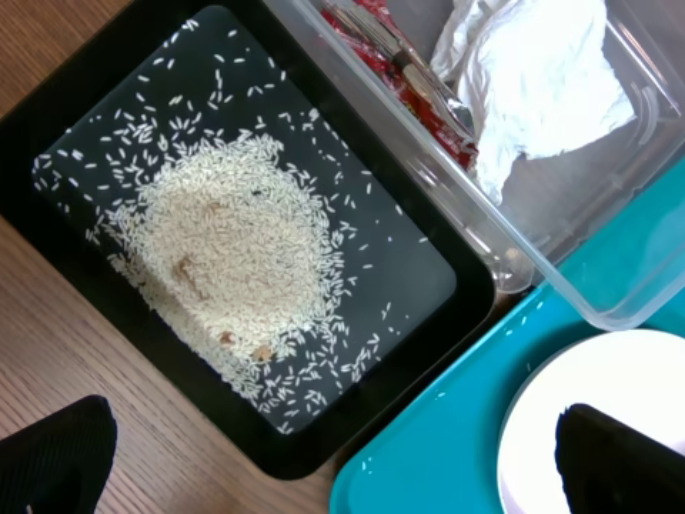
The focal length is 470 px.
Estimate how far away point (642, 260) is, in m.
0.33
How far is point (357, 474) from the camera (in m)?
0.33
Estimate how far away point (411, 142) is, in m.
0.28
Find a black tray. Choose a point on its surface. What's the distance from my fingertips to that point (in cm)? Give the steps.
Where the fingertips would meet: at (333, 422), depth ~ 9.5 cm
Black tray: at (59, 104), depth ~ 27.1 cm
Ahead = object depth - fingertip depth = 27.1 - 9.5 = 17.6 cm
Right of the fingertips ~ -16.4 cm
Down from the fingertips ~ -12.4 cm
Distance = sqrt(ahead**2 + right**2 + down**2) = sqrt(17.6**2 + (-16.4)**2 + (-12.4)**2) = 27.1 cm
